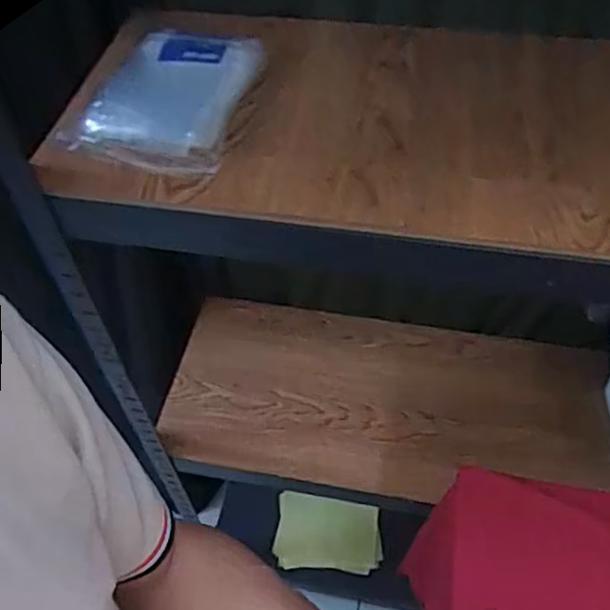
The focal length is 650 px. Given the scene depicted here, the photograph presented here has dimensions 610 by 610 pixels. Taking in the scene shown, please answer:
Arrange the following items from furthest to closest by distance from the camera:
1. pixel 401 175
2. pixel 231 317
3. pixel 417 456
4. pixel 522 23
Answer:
pixel 231 317 > pixel 417 456 > pixel 522 23 > pixel 401 175

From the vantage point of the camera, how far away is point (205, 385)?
1.04 meters

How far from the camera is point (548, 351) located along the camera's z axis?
1.04 m

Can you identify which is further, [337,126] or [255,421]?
[255,421]

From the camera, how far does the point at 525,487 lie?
683 millimetres

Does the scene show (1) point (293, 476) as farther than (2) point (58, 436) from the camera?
Yes

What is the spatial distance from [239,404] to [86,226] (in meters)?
0.49

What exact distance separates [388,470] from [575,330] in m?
0.36

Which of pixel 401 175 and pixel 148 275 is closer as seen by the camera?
pixel 401 175

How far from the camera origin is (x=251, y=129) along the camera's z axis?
58.2cm

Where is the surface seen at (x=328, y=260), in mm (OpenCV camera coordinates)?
(20, -38, 559)

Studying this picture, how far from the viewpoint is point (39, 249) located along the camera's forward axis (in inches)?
24.23

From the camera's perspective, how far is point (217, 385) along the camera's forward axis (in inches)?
40.67

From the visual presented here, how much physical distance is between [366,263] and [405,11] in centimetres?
28.2

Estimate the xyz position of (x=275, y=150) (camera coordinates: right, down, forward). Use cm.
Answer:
(-2.6, -13.6, 57.7)

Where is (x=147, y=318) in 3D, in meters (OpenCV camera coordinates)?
(-0.241, 0.021, 0.999)

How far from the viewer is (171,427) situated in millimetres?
998

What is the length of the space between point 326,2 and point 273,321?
0.58 meters

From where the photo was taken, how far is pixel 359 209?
523 millimetres

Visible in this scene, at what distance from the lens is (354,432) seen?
0.98m

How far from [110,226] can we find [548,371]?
28.90 inches

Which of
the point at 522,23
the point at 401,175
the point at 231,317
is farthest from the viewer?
the point at 231,317

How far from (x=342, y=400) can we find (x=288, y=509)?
0.56m
